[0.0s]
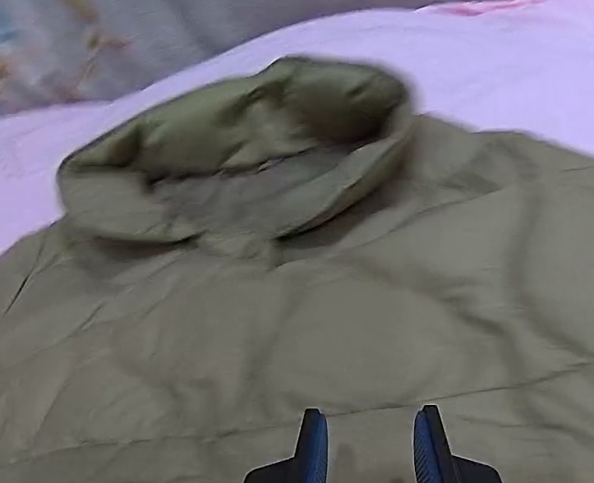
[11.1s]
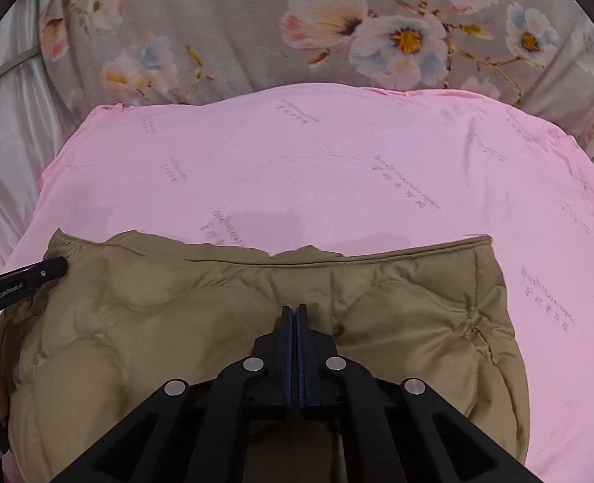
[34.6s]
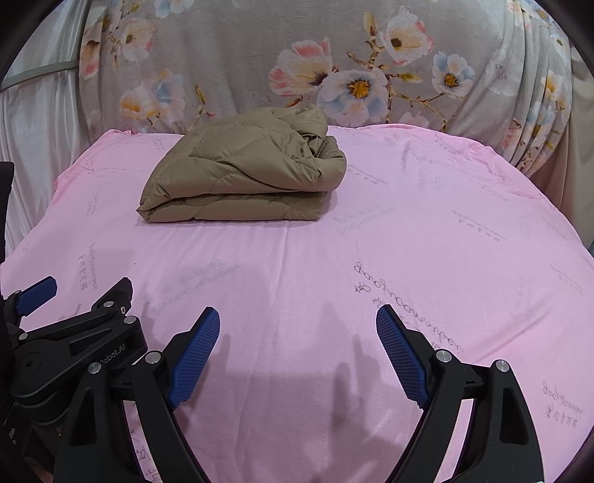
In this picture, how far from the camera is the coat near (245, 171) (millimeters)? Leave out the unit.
224
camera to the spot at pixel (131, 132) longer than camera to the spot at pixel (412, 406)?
Yes.
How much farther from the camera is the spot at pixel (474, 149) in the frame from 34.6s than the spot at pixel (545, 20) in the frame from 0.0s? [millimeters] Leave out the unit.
116
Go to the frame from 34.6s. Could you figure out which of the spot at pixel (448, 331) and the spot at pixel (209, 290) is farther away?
spot at pixel (209, 290)
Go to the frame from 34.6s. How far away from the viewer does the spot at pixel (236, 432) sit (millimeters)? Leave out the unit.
99
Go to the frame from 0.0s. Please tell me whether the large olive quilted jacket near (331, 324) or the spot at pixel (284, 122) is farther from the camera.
spot at pixel (284, 122)
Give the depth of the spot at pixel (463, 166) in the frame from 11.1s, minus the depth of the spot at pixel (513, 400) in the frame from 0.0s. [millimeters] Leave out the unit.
120
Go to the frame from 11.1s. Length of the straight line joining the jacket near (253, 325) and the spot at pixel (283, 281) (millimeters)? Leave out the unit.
33
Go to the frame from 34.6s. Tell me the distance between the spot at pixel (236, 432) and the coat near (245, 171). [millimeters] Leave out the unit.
225
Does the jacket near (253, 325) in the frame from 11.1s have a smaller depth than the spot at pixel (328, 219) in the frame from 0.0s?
Yes.
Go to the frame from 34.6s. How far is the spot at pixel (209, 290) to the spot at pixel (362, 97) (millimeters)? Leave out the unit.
654
